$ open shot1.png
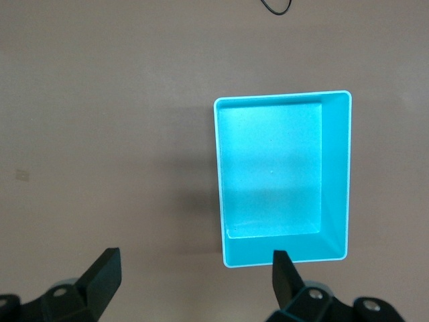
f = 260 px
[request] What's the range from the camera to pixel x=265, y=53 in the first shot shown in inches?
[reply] approximately 20.7 inches
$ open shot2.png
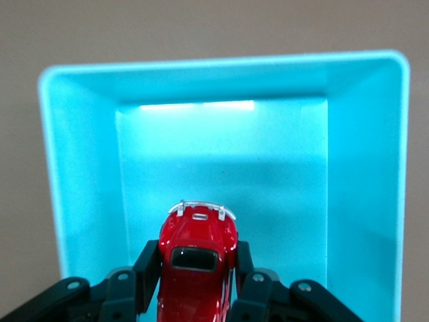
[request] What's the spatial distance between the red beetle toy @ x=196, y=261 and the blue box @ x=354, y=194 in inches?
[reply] approximately 6.4 inches
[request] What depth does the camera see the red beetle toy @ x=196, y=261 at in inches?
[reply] approximately 5.2 inches
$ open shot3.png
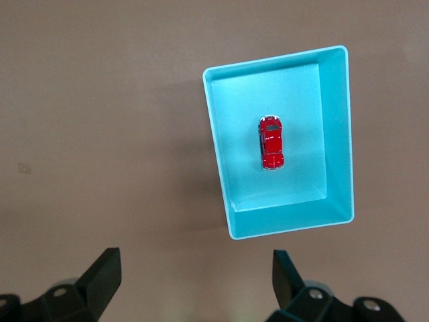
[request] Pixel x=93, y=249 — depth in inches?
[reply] approximately 24.3 inches
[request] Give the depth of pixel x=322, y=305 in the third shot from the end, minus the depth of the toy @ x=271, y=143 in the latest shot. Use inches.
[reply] -16.5 inches
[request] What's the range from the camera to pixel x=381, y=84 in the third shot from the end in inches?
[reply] approximately 21.3 inches
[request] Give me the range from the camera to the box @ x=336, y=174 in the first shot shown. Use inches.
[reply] approximately 20.2 inches
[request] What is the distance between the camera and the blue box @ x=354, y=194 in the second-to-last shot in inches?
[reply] approximately 8.9 inches
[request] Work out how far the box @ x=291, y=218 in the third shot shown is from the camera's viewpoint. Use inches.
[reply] approximately 21.0 inches
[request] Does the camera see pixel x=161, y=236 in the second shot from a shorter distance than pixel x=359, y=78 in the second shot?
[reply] yes
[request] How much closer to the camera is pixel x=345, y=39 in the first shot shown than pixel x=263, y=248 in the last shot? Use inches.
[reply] 3.7 inches
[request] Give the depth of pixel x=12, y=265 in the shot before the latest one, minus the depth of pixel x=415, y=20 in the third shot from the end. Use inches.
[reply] -9.3 inches
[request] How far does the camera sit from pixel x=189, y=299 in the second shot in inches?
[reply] approximately 5.2 inches
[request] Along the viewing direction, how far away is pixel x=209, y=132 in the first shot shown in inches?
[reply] approximately 21.7 inches
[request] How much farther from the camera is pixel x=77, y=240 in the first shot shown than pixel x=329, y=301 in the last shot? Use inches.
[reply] 19.1 inches
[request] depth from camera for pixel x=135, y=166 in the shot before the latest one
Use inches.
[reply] approximately 10.7 inches
